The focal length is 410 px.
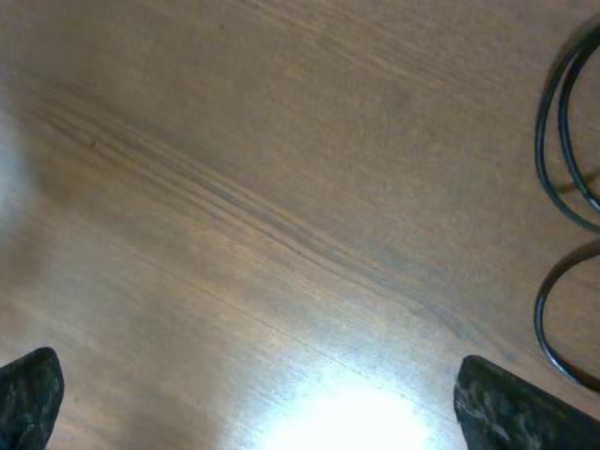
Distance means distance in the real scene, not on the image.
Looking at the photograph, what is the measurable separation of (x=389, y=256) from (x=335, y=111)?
137 mm

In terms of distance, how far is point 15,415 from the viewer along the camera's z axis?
0.239 ft

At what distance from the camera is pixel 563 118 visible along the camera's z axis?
1.171 feet

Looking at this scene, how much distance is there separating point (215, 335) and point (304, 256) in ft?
0.371

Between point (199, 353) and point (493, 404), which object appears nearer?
point (493, 404)

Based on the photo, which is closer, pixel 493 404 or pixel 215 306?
pixel 493 404

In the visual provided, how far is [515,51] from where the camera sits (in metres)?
0.354

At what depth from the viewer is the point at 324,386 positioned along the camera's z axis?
1.260ft

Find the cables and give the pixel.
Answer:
(543, 125)

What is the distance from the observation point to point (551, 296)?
1.231 ft

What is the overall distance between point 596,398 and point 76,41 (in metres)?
0.568

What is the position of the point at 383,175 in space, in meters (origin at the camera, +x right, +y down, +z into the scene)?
(0.072, -0.043, 0.364)

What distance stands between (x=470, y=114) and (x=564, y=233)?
131 mm

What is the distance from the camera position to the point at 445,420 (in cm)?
38.7

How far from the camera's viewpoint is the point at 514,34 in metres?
0.352

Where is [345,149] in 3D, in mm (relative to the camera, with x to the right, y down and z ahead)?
(39, -66, 362)

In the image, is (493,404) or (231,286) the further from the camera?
(231,286)

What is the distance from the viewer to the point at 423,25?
0.351m
